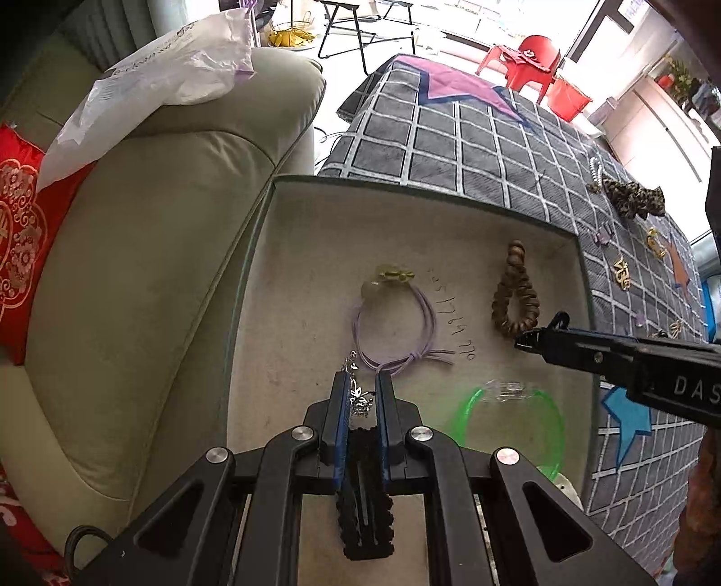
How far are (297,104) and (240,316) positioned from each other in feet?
1.218

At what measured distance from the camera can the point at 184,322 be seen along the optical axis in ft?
0.975

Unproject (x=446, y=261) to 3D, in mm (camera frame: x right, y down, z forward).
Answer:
(52, -29, 166)

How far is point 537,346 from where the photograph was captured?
0.139 meters

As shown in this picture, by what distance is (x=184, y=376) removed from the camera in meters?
0.320

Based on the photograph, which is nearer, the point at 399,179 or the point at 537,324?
the point at 537,324

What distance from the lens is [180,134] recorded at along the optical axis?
281 mm

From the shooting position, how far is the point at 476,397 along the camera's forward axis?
14.5cm

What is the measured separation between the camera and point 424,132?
0.683 feet

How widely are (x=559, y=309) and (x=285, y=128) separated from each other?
0.402 meters

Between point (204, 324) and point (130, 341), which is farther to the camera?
point (204, 324)

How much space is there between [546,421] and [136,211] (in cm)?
46.4

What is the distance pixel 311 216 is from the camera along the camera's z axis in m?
0.155

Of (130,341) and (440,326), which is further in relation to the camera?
(130,341)

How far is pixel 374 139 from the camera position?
0.197 meters

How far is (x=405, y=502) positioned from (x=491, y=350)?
102 mm

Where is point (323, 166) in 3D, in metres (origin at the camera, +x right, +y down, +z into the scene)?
(-0.030, -0.106, 0.188)

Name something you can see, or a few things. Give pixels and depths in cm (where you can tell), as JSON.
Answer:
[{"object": "silver chain ornament", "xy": [360, 398]}, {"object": "beige leather sofa", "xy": [149, 252], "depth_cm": 25.0}, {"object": "shallow beige-lined tray", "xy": [288, 280], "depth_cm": 15.2}]
